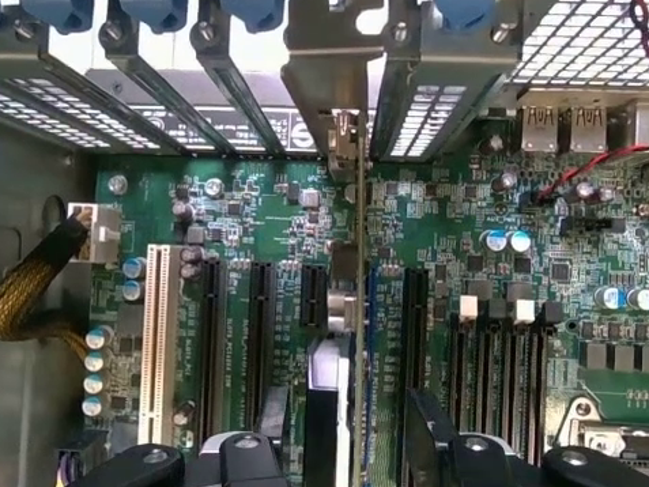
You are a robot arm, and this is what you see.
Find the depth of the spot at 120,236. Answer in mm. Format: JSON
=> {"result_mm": 222}
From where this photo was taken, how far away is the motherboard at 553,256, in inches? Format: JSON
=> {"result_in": 8.5}
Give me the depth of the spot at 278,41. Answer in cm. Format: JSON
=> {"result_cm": 11.4}
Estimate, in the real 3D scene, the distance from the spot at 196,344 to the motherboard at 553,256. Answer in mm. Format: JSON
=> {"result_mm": 149}
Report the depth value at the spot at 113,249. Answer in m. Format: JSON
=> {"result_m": 0.217}
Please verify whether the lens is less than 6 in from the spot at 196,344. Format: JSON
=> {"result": false}
